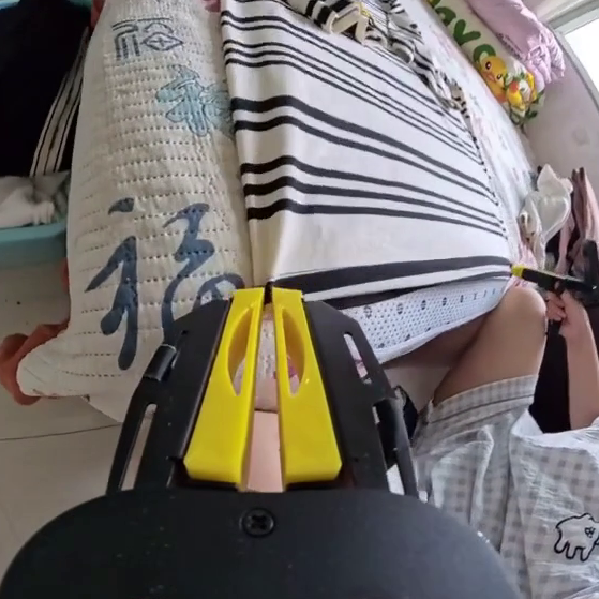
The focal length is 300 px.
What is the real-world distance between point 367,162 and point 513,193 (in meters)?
0.708

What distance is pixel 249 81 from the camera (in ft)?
0.685

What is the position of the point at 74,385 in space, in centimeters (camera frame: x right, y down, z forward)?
(-14.3, 5.7, 15.5)

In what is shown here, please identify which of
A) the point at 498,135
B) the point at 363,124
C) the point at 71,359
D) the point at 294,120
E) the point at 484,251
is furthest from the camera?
the point at 498,135

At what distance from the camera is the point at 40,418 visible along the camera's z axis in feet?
1.384

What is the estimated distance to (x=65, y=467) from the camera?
0.431m

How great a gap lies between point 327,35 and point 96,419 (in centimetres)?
75.6

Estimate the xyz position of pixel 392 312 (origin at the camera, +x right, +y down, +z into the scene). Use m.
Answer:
(0.081, 0.011, 0.255)

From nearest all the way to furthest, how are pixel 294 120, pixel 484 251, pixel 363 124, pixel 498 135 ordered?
pixel 294 120 → pixel 363 124 → pixel 484 251 → pixel 498 135

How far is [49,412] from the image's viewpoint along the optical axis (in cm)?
43.6

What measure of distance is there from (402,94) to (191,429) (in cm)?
46.9

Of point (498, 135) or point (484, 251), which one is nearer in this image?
point (484, 251)

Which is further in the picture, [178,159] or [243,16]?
[243,16]

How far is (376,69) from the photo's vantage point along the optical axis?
1.103 ft

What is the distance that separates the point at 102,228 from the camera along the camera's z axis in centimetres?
16.1

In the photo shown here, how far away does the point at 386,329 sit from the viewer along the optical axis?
25.2 centimetres

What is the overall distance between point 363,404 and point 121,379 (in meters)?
0.145

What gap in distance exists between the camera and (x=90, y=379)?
15.2 centimetres

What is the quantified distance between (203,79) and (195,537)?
0.270m

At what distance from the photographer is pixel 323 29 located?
29.1 cm

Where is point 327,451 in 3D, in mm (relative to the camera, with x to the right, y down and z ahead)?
(7, 36, 66)

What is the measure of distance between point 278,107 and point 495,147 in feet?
2.596

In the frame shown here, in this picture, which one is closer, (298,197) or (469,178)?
(298,197)
